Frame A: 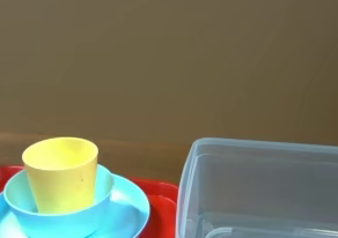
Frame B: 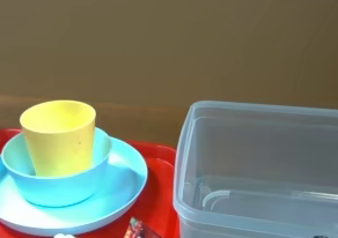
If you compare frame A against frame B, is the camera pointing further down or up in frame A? up
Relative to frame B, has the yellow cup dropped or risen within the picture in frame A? dropped
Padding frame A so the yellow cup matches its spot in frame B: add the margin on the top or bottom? bottom
